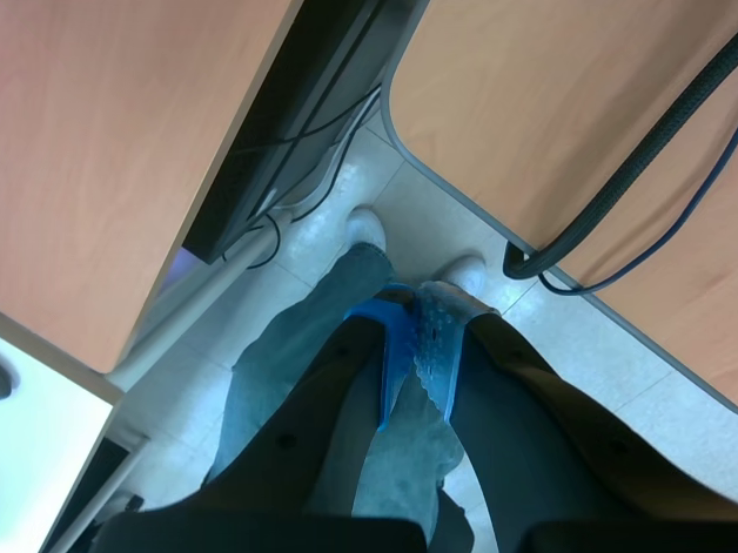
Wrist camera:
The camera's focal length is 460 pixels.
How much distance separates the camera from the pale floor at (557, 348)? Tell me briefly.
46.6 in or so.
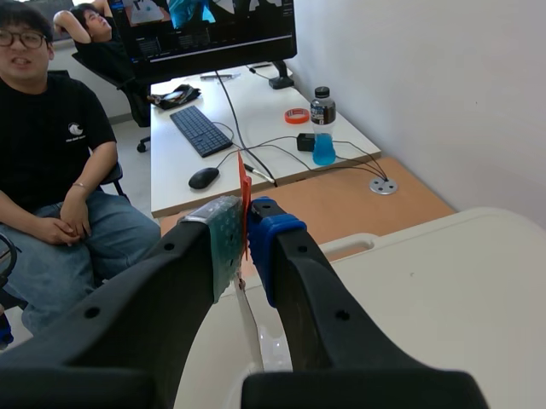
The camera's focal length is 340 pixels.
How much distance separates the camera from the monitor at (206, 29)? Tell me briefly.
45.3 in or so.
